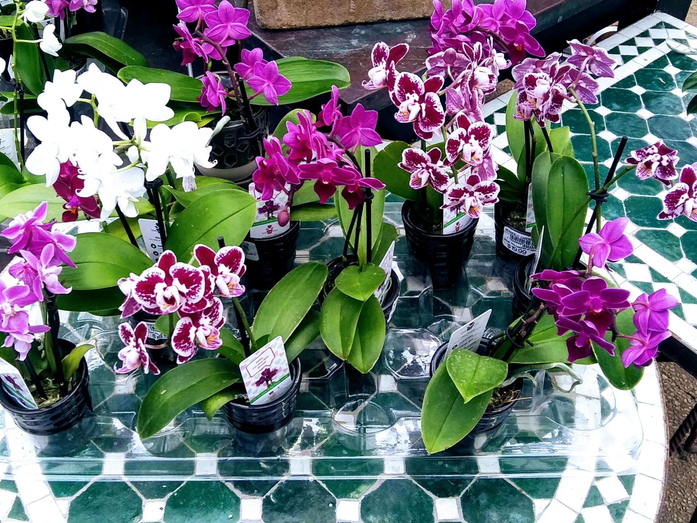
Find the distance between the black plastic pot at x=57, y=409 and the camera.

Roughly 92.7 centimetres.

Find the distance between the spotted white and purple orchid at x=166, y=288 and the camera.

Roughly 75.9 centimetres.

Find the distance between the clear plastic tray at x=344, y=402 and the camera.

Roughly 98.5 centimetres.

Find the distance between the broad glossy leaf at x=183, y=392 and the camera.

Roughly 89.7 centimetres.

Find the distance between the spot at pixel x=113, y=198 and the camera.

Roughly 79.1 centimetres.

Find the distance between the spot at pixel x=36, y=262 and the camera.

Roughly 79.6 centimetres.

